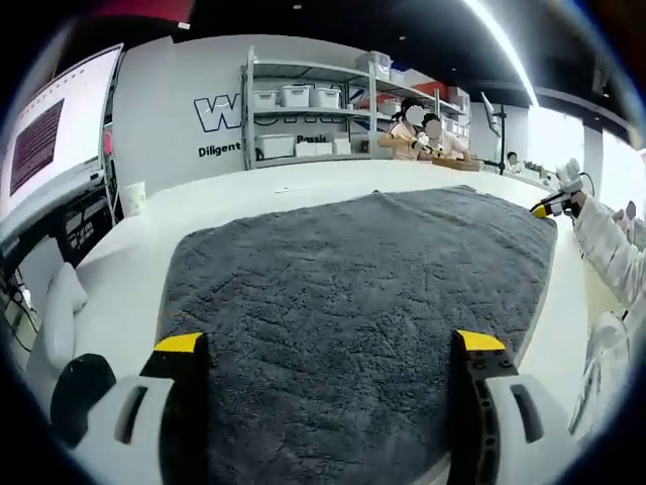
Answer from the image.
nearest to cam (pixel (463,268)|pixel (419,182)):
pixel (463,268)
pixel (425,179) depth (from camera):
64.6 centimetres
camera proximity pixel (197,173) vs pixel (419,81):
pixel (197,173)
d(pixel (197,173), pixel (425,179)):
250.2 centimetres
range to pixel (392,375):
9.1 centimetres
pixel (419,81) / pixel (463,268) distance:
492.8 centimetres
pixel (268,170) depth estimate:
90.9 centimetres
